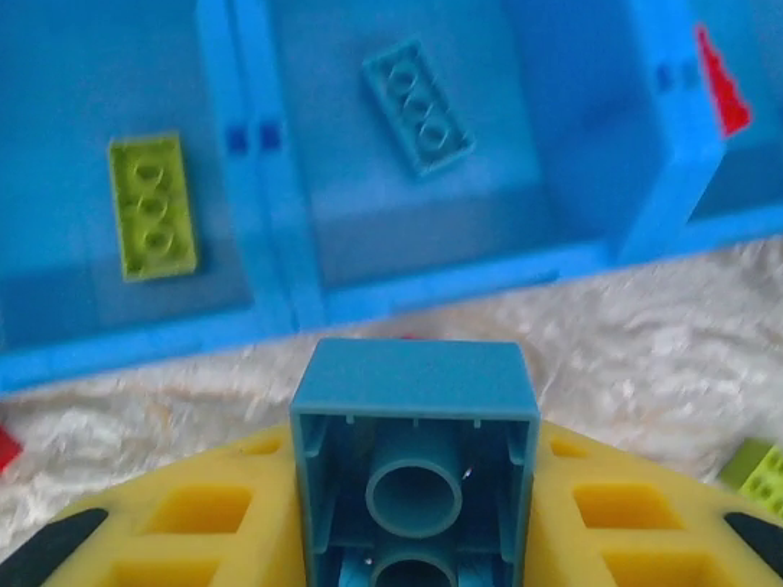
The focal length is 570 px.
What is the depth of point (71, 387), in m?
0.267
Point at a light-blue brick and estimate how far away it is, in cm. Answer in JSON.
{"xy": [416, 400], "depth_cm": 7.2}
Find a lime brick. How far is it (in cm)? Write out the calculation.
Position in the image: (153, 205)
Opposite edges: (146, 137), (162, 278)
Span in the image = √((162 - 146)² + (278 - 137)²) = 142 px
True span ≈ 6.5 cm
Depth = focal length × true span / span in the image = 570 × 6.5 / 142 = 26.1 cm
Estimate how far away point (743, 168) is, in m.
0.324
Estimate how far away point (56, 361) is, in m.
0.217
